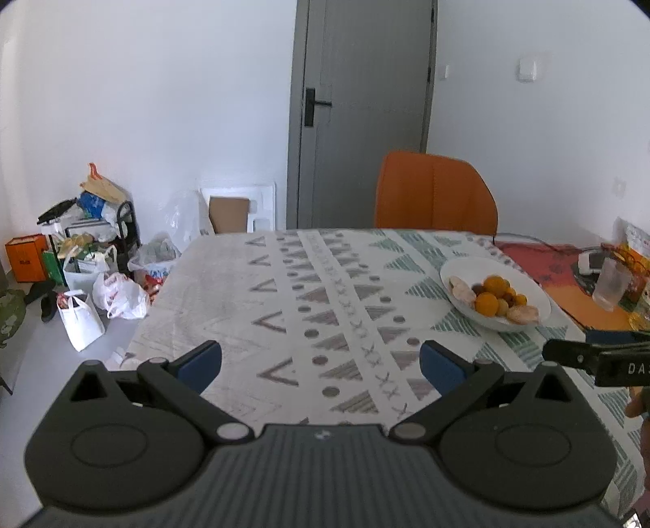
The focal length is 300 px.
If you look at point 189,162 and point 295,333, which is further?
point 189,162

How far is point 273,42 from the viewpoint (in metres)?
1.327

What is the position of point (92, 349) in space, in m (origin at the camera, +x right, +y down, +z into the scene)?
(-1.161, 0.393, 1.160)

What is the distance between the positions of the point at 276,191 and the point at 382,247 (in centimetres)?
132.6

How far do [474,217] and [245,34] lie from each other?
5.006 ft

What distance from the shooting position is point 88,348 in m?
1.162

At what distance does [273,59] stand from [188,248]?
141.1 centimetres

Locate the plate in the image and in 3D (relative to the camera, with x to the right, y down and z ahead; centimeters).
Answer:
(540,301), at (37.0, 4.9, 41.3)

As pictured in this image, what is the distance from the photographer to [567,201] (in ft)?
2.678

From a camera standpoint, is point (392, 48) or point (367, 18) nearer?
point (367, 18)

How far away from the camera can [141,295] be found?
1.367 m

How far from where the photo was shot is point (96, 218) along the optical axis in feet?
4.546

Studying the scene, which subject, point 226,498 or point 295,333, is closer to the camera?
point 226,498

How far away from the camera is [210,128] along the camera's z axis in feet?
4.978

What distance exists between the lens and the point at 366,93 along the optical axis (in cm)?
156.6

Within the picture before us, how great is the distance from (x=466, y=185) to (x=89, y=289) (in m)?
1.855

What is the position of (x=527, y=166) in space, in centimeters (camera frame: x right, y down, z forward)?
(85.9, -44.1, 99.9)

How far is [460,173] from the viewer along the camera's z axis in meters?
0.940
